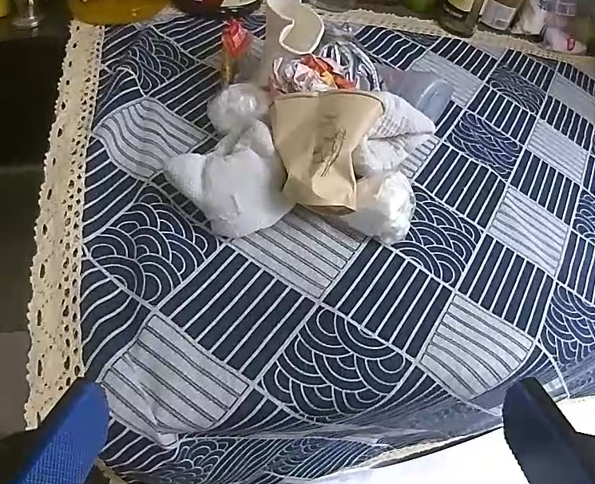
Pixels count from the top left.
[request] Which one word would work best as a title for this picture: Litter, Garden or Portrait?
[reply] Litter
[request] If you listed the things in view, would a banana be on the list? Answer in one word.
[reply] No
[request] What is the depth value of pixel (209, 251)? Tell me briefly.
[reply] About 32.9 cm from the camera.
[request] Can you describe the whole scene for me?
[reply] A pile of crumpled paper, plastic and other rubbish sits on a navy and white patterned cloth with a cream lace edge. Some bottles and containers stand along the back, and two blue gripper fingers show at the bottom corners.
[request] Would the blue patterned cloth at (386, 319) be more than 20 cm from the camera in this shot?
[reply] Yes.
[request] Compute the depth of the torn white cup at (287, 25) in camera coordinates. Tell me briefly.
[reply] 37.5 cm from the camera.
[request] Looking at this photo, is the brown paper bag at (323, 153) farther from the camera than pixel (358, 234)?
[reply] No.
